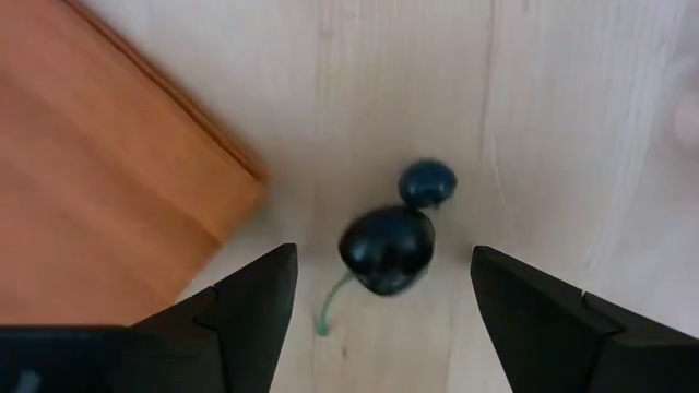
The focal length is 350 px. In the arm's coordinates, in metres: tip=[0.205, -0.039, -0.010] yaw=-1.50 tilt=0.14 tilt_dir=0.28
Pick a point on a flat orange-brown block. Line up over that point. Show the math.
Flat orange-brown block: at (98, 164)
Going straight down, the gripper lands at: (385, 261)
Gap right in the picture ≈ -0.084 m
Gap up in the picture ≈ 0.031 m
Picture right, in the arm's axes = (cos(yaw), sin(yaw)) = (cos(-1.50), sin(-1.50)) = (0.071, -0.997)
Picture up, in the arm's axes = (-sin(yaw), cos(yaw)) = (0.997, 0.071)
Move = gap right × picture right + gap up × picture up = -0.084 × (0.071, -0.997) + 0.031 × (0.997, 0.071) = (0.025, 0.086) m
New position = tip + move = (0.205, -0.039) + (0.025, 0.086) = (0.230, 0.047) m
Length of the move = √(0.025² + 0.086²) = 0.090 m
Lined up already (within 0.02 m)? 0.090 ≥ 0.02, so no
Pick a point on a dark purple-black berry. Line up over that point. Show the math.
Dark purple-black berry: at (387, 250)
Going straight down, the gripper lands at: (385, 261)
Gap right in the picture ≈ -0.001 m
Gap up in the picture ≈ 0.007 m
Picture right, in the arm's axes = (cos(yaw), sin(yaw)) = (cos(-1.50), sin(-1.50)) = (0.071, -0.997)
Picture up, in the arm's axes = (-sin(yaw), cos(yaw)) = (0.997, 0.071)
Move = gap right × picture right + gap up × picture up = -0.001 × (0.071, -0.997) + 0.007 × (0.997, 0.071) = (0.007, 0.001) m
New position = tip + move = (0.205, -0.039) + (0.007, 0.001) = (0.212, -0.038) m
Length of the move = √(0.007² + 0.001²) = 0.007 m
Lined up already (within 0.02 m)? 0.007 < 0.02, so yes
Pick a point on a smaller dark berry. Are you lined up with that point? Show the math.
Smaller dark berry: at (427, 182)
Going straight down, the gripper lands at: (385, 261)
Gap right in the picture ≈ 0.011 m
Gap up in the picture ≈ 0.025 m
Picture right, in the arm's axes = (cos(yaw), sin(yaw)) = (cos(-1.50), sin(-1.50)) = (0.071, -0.997)
Picture up, in the arm's axes = (-sin(yaw), cos(yaw)) = (0.997, 0.071)
Move = gap right × picture right + gap up × picture up = 0.011 × (0.071, -0.997) + 0.025 × (0.997, 0.071) = (0.026, -0.009) m
New position = tip + move = (0.205, -0.039) + (0.026, -0.009) = (0.231, -0.048) m
Length of the move = √(0.026² + (-0.009)²) = 0.028 m
Lined up (within 0.02 m)? 0.028 ≥ 0.02, so no
